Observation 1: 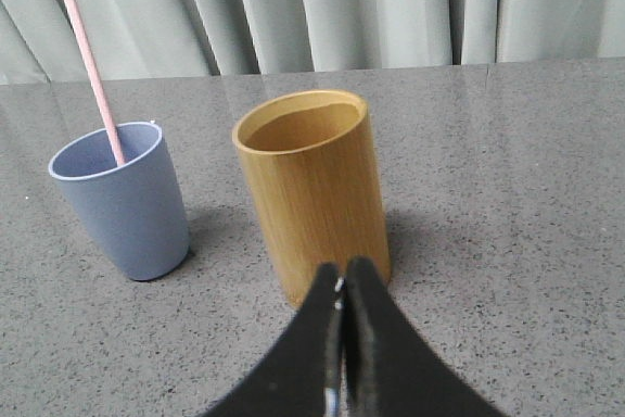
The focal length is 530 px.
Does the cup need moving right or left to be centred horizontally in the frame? right
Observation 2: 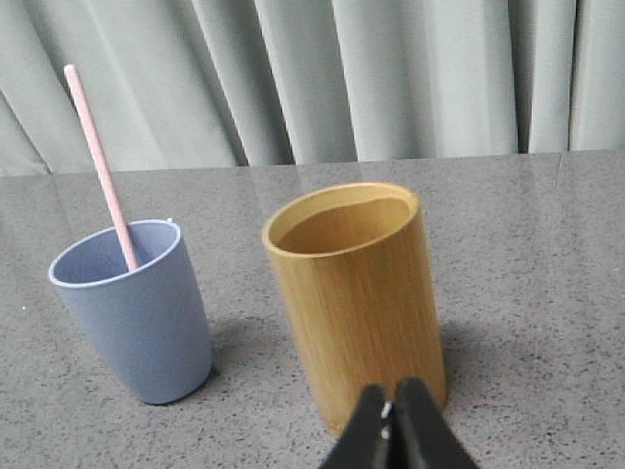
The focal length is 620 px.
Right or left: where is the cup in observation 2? left
